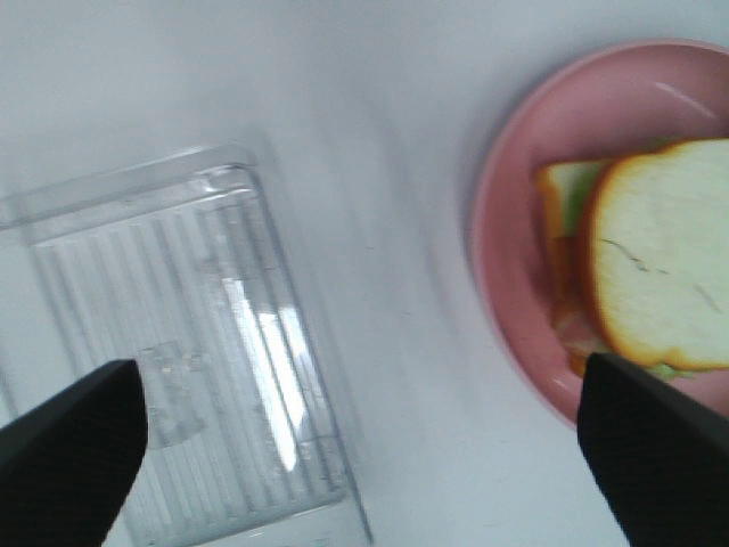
Q1. Looking at this photo, what's the depth of point (232,410)?
A1. 297 mm

Q2. what depth is point (16,334) at
A2. 287 mm

Q3. Point (304,188) is less than 190 mm from camera, true? Write 1 for yes and 0 for no.
A3. 0

Q4. Could you estimate how far point (691,446) is from the camera?
A4. 86 mm

Q5. What distance separates point (292,517) from the camera?
A5. 301 mm

Q6. So how far away from us is point (179,290) in this picture?
A6. 292 mm

